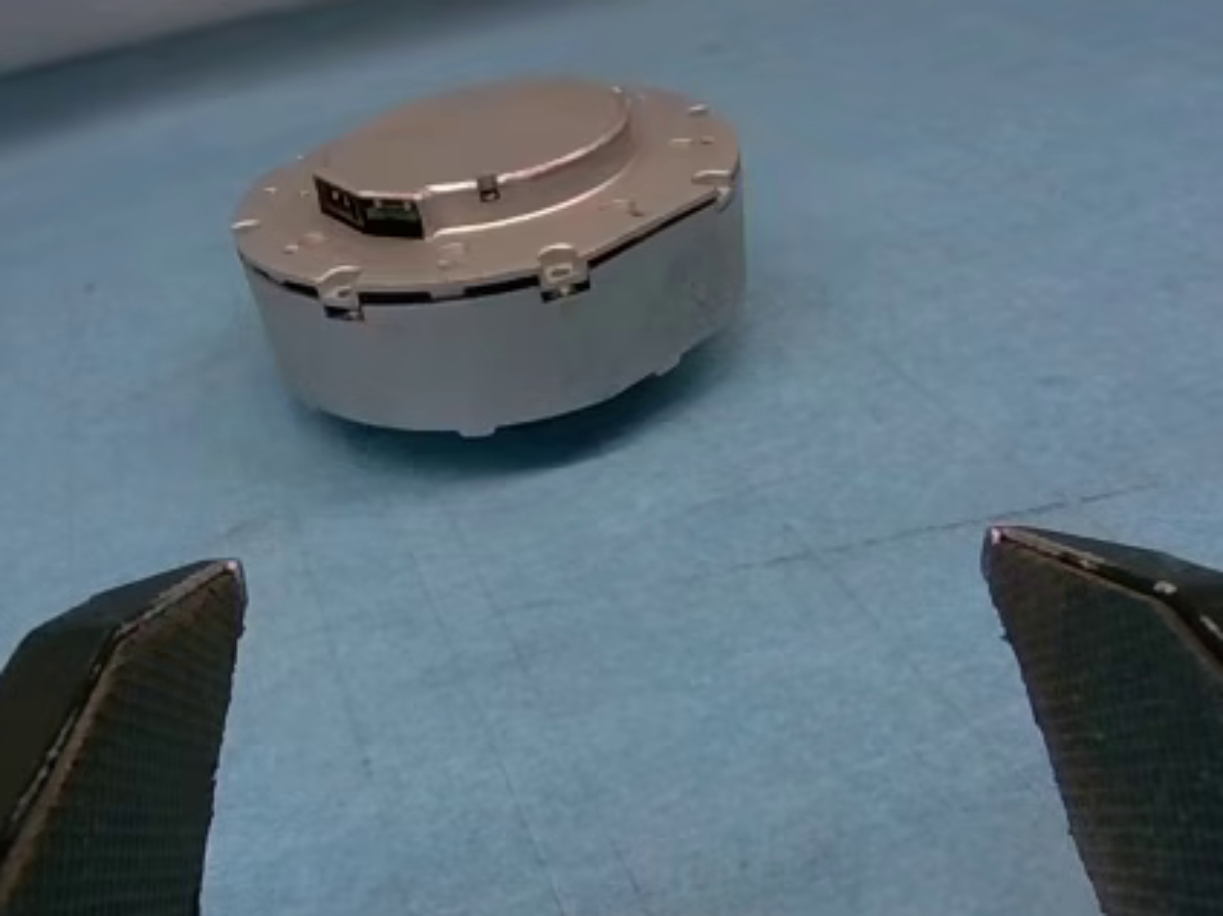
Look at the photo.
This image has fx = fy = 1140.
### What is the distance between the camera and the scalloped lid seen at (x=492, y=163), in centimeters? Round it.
20 cm, roughly.

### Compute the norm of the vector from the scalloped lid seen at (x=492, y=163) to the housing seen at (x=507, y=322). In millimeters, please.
30 mm or so.

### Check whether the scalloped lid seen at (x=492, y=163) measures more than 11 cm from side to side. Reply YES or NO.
NO

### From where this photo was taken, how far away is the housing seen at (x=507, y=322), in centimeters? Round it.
Around 18 cm.

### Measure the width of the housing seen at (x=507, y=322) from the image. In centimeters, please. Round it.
Around 9 cm, I'd say.

